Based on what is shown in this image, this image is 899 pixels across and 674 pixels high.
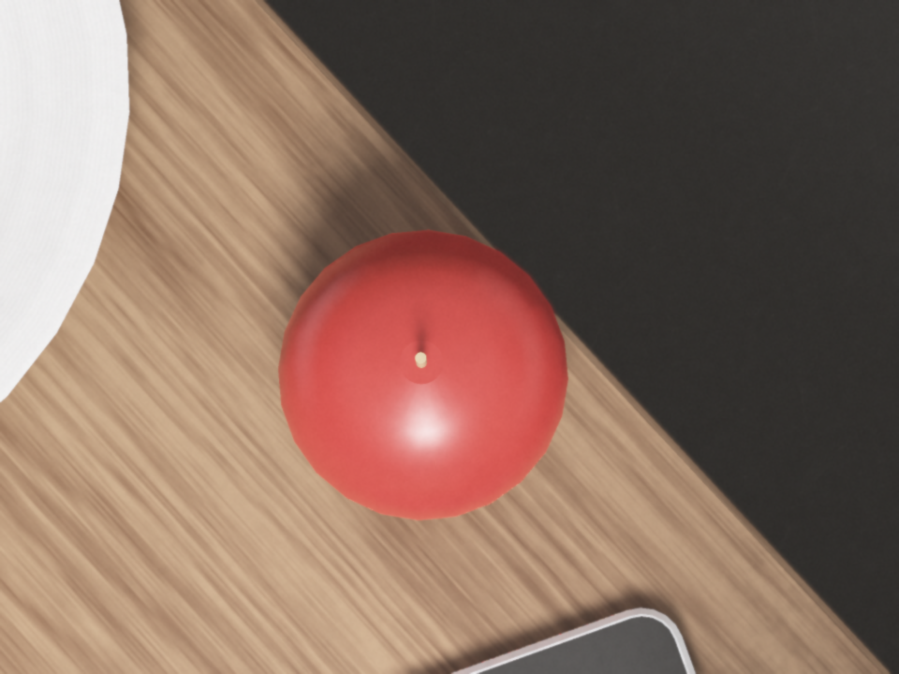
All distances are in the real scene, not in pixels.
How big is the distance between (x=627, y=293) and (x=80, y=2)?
0.95 metres

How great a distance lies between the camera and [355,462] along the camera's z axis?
56.5 cm

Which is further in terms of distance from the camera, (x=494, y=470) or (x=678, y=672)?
(x=678, y=672)

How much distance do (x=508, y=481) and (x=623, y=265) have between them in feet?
3.18

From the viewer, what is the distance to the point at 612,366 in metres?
1.53

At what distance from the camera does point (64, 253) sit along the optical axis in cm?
60.3

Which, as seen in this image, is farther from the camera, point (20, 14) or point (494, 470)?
point (20, 14)

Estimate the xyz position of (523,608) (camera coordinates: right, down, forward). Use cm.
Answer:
(1.9, 6.9, 61.4)

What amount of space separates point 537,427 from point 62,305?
0.12 m

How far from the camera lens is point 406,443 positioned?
0.56 meters

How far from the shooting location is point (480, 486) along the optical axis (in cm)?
56.9

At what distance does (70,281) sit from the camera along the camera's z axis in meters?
0.60

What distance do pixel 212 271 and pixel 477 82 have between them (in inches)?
37.05

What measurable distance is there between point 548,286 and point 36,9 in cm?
93.6

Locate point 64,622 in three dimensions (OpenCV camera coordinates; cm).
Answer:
(-9.8, 7.3, 61.4)

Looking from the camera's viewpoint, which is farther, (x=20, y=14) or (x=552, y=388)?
(x=20, y=14)

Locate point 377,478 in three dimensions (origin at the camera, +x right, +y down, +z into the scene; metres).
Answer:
(-0.017, 0.033, 0.565)

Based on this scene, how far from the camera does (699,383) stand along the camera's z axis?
152.9cm

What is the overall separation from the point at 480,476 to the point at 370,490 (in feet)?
0.09

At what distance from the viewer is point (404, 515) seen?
0.58m

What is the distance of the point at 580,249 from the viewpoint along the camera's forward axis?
153.8 centimetres
